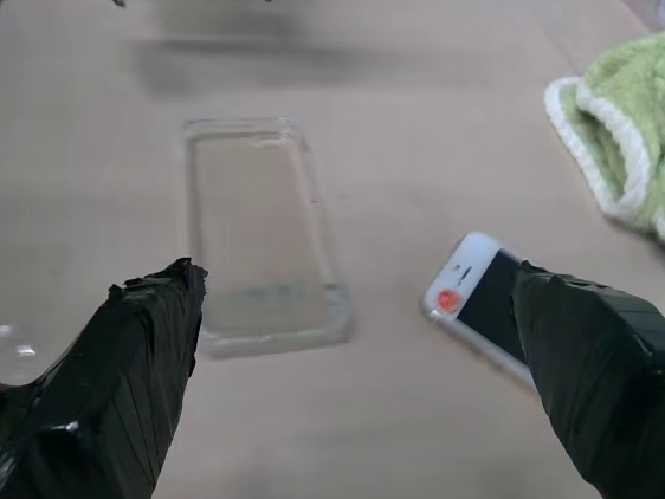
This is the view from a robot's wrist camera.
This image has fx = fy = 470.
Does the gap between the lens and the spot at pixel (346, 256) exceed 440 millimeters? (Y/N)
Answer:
N
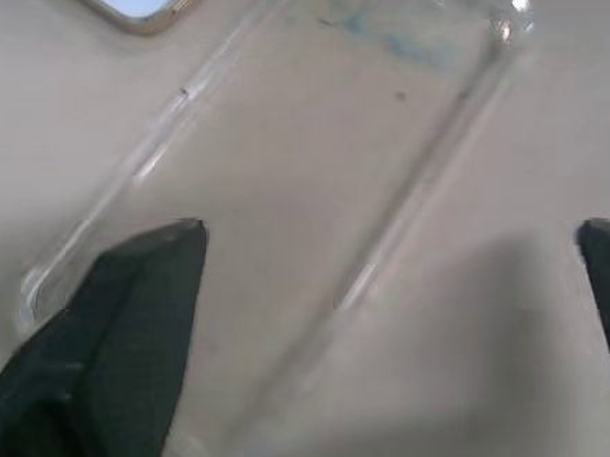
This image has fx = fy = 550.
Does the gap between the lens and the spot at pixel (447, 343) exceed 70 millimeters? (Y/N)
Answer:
Y
